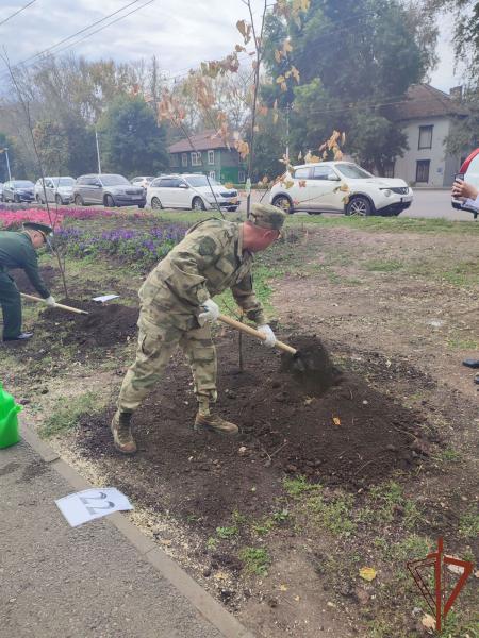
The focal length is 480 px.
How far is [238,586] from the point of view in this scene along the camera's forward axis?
2268 mm

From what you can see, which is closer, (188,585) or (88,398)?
(188,585)

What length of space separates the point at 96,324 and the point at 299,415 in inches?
130

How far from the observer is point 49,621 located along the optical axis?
2.12m

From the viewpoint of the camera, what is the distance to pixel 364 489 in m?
2.84

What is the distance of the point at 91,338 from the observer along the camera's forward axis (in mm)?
5523

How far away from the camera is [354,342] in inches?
200

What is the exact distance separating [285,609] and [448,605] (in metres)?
0.68

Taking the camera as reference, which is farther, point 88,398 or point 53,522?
point 88,398

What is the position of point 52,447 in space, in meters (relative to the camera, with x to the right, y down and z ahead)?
(-1.36, 0.93, 3.51)

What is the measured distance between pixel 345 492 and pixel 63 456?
1.93 m

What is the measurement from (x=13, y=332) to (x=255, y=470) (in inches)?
157

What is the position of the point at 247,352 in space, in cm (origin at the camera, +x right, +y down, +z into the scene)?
(8, 33, 480)

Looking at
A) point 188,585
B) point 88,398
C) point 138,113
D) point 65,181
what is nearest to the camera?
point 188,585

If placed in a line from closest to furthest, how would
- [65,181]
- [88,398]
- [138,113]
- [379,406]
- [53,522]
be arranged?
[53,522] < [379,406] < [88,398] < [65,181] < [138,113]

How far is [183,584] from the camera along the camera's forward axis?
2.27 metres

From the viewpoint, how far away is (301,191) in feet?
42.1

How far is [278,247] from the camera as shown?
9508mm

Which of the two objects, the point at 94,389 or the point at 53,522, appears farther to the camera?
the point at 94,389

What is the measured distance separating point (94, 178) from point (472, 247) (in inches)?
725

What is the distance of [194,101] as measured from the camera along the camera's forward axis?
12.5ft

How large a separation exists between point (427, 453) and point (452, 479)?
0.82 feet

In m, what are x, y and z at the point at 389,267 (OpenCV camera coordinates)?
(2.41, -0.83, 7.79)
